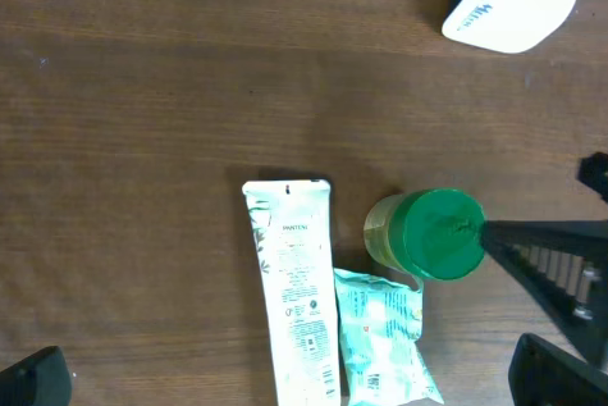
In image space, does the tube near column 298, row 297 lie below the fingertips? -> Nope
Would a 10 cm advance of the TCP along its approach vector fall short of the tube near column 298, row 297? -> Yep
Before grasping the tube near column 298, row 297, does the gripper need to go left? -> Nope
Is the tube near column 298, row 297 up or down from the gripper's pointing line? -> Down
